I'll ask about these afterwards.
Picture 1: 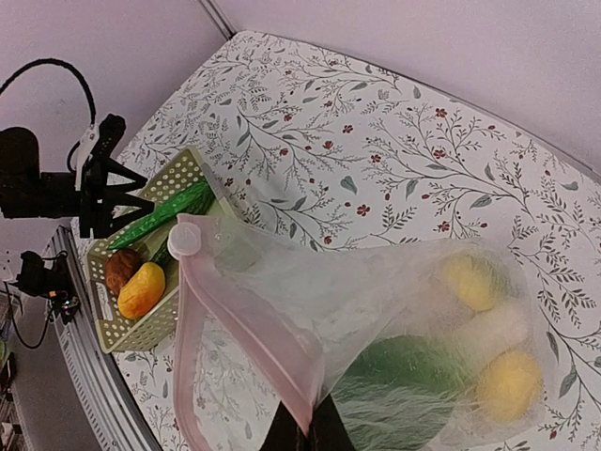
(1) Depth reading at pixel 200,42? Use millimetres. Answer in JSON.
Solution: {"answer_mm": 760}
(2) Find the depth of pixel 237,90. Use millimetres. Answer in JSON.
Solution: {"answer_mm": 626}
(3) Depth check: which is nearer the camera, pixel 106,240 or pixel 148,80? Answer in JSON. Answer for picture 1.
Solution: {"answer": "pixel 106,240"}
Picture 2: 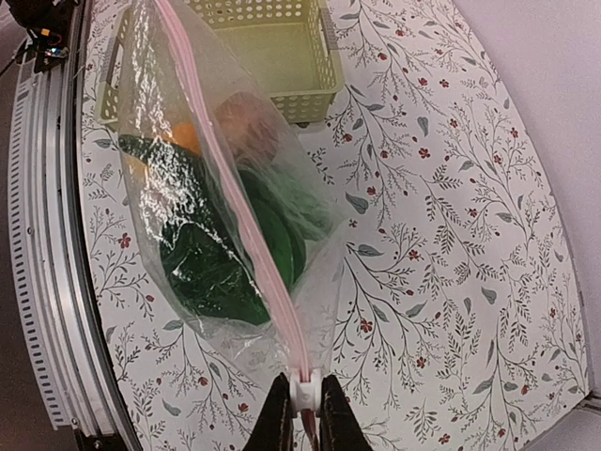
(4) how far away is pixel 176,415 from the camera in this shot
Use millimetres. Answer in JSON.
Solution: {"answer_mm": 323}
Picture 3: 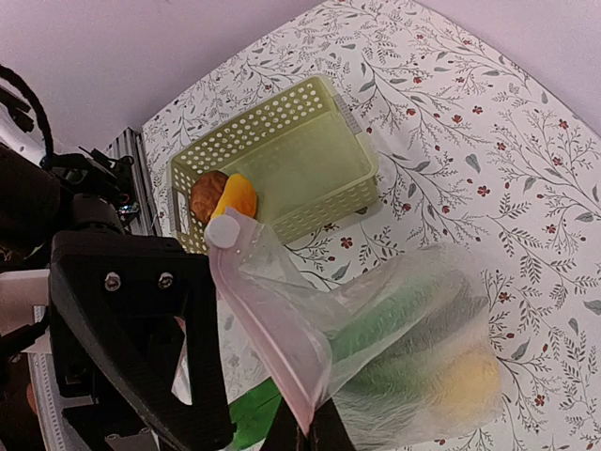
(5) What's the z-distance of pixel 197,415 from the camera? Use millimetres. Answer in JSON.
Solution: {"answer_mm": 77}
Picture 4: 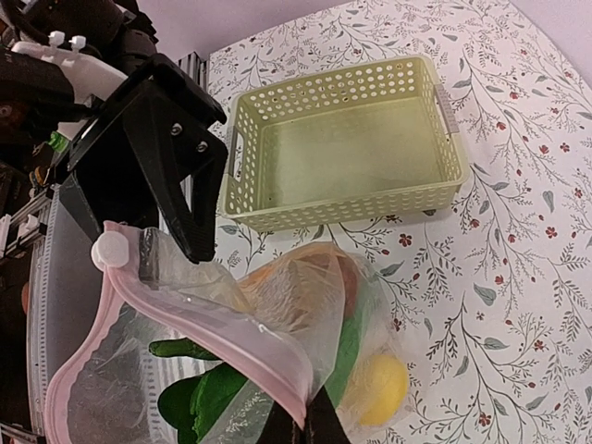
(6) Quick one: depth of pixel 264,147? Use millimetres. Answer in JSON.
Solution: {"answer_mm": 494}
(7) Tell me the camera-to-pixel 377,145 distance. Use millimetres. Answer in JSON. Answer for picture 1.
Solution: {"answer_mm": 446}
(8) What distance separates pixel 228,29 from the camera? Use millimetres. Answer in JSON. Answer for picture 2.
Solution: {"answer_mm": 431}
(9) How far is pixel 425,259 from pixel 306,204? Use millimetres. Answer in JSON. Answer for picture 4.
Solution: {"answer_mm": 159}
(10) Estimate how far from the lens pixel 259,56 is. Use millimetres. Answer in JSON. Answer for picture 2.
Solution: {"answer_mm": 424}
